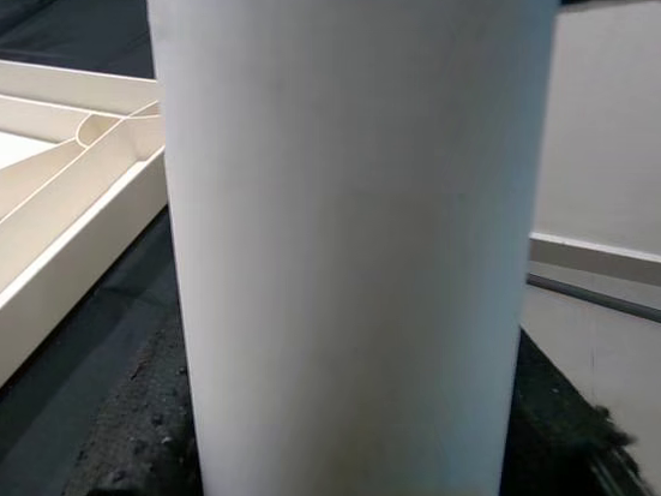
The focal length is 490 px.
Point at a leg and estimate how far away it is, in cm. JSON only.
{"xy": [353, 264], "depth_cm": 5.3}
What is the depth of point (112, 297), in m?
0.237
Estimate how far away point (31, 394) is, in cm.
20.6
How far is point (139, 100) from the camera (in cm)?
31.1
